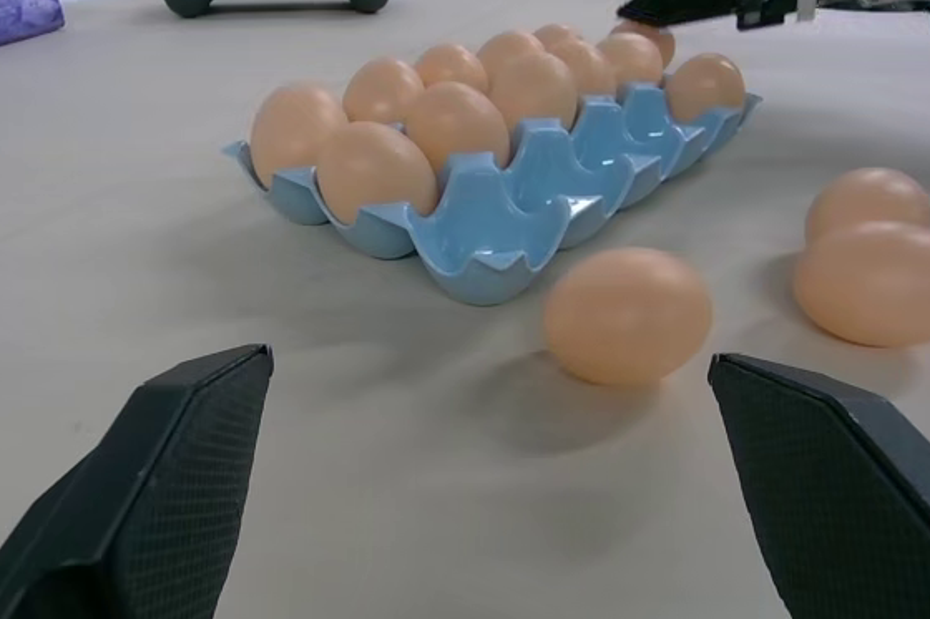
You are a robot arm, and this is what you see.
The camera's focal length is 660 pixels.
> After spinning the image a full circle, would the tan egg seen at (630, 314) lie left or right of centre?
right
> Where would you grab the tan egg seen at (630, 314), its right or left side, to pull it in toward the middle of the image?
left
